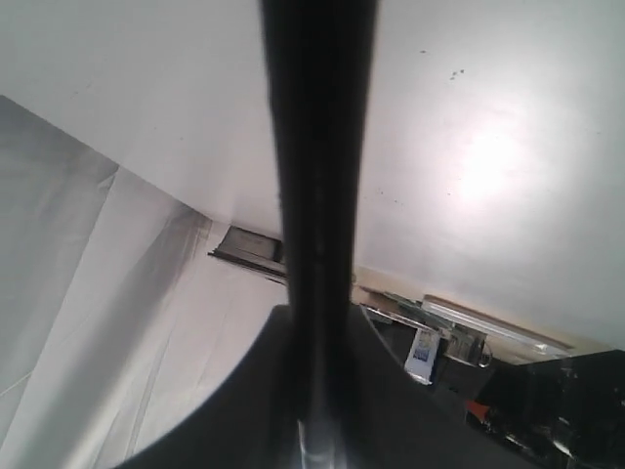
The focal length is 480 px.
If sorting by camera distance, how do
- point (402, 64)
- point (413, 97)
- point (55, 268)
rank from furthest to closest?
point (55, 268), point (413, 97), point (402, 64)

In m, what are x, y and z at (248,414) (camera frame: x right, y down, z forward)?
(-0.009, 0.030, 0.072)

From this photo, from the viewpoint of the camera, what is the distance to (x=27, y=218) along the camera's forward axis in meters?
0.641

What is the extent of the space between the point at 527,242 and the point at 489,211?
0.059m

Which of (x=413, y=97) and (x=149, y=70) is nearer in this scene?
(x=413, y=97)

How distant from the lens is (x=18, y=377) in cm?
68.7

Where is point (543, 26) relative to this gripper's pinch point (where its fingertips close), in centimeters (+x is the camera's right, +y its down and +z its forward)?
(6.7, -8.6, 2.3)

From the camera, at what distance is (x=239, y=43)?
215mm

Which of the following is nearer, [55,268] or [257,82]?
[257,82]

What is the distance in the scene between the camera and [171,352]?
1042mm

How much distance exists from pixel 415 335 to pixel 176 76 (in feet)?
4.277

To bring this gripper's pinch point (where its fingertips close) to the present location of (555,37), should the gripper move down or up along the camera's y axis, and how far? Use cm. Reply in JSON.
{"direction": "up", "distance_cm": 8.4}

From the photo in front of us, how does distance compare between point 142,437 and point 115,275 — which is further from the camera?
point 142,437

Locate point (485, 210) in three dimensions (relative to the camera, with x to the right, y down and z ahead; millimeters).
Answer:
(112, -1, 311)

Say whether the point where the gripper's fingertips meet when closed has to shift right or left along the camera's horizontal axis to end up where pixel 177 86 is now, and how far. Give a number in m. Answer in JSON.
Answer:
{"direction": "left", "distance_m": 0.084}

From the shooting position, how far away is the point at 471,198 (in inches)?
11.76

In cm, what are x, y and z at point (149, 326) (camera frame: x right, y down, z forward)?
(-31.8, 22.5, 95.0)

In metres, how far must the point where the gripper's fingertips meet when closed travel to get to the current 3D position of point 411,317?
1.148

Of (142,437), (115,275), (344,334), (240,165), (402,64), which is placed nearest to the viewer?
(344,334)

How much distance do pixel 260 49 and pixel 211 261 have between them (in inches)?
36.77

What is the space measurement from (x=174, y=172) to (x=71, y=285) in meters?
0.307

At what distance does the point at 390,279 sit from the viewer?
86.8 cm

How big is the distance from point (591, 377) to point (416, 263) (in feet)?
2.189

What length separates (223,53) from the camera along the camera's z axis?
0.230 m

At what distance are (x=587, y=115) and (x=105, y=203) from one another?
2.376 ft

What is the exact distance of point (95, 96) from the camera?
1.242 ft

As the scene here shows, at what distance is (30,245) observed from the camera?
656 mm
